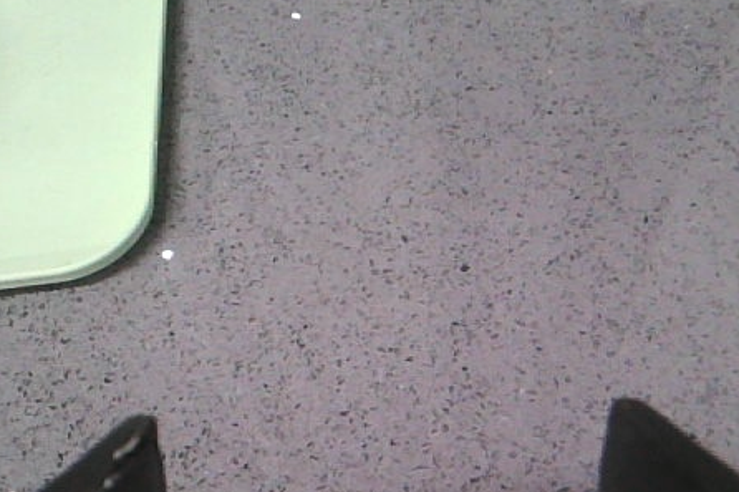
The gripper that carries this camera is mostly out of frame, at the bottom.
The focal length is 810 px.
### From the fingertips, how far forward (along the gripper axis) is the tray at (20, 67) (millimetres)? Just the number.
296

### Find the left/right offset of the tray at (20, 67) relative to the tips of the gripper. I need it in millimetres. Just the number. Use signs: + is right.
-175

